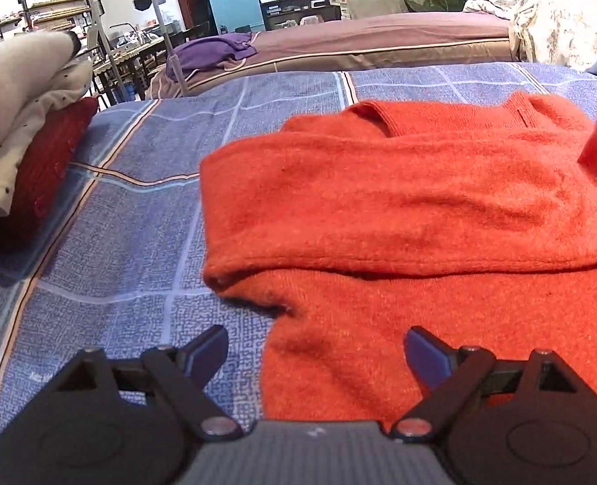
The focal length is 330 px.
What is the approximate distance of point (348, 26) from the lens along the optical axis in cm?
97.6

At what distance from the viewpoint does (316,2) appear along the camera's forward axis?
388.9 centimetres

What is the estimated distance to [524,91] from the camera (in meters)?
0.375

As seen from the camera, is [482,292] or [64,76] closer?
[482,292]

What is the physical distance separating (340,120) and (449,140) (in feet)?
0.389

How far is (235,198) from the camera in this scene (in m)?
0.236

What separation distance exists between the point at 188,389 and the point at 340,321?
10.5 centimetres

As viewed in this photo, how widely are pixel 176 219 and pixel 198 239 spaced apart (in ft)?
0.159

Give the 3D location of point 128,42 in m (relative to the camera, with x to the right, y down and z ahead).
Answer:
(-1.773, -2.049, 2.639)

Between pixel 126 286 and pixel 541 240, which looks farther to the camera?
pixel 126 286

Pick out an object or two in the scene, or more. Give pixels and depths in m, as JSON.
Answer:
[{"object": "orange knit sweater", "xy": [424, 204], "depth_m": 0.207}, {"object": "blue checked bedspread", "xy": [134, 248], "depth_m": 0.277}, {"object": "purple garment", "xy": [215, 52], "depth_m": 0.850}]

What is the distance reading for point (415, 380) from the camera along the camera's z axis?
13.7 centimetres

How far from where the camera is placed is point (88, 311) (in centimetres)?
22.4

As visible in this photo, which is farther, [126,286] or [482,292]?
[126,286]

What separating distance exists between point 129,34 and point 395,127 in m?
3.896

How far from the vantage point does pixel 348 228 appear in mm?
200

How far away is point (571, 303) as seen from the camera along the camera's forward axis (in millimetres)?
148

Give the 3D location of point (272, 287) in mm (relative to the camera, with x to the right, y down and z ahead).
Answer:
(-15, 25, 183)
